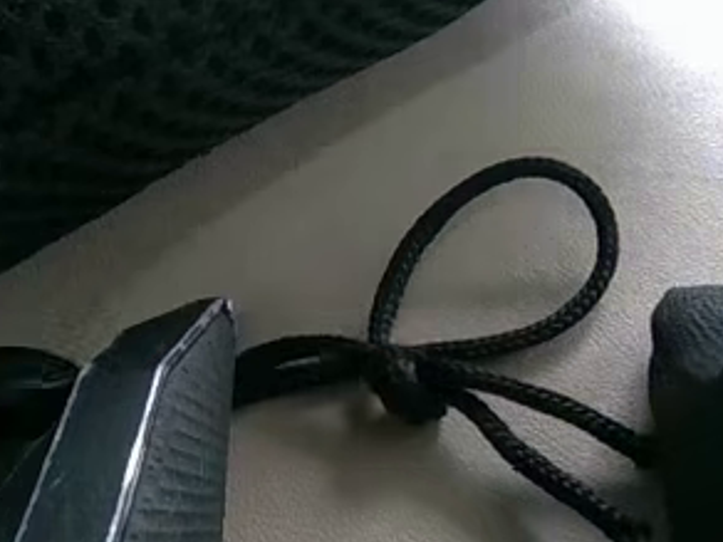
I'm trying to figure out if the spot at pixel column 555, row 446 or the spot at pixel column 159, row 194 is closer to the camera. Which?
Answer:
The spot at pixel column 555, row 446
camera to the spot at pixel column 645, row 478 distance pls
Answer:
98mm
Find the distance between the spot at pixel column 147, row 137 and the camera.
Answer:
109mm
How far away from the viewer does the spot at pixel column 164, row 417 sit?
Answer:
72mm
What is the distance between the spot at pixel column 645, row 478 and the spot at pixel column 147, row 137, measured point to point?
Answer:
64mm
